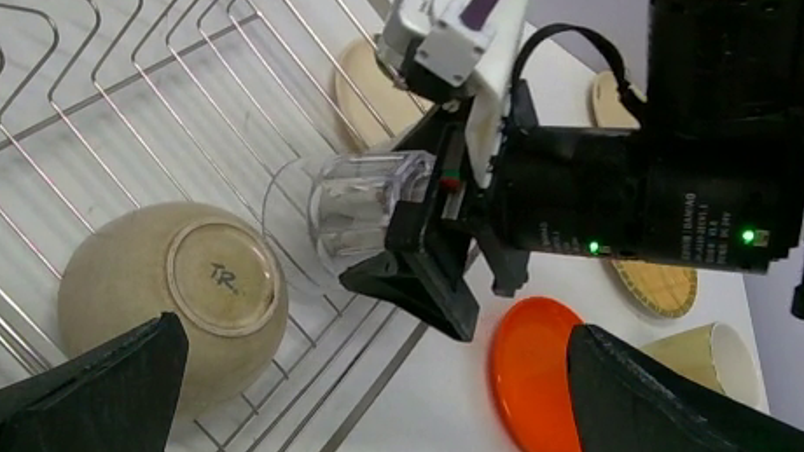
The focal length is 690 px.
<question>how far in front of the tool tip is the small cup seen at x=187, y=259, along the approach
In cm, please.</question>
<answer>11.7 cm along the approach axis.</answer>
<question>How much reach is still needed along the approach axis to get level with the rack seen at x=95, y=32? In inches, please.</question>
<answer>11.6 in forward.</answer>
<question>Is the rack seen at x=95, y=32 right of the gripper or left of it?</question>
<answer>The rack seen at x=95, y=32? left.</answer>
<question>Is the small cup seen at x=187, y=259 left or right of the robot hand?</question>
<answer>Pretty sure it's left.</answer>
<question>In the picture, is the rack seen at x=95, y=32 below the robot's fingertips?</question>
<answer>No.</answer>
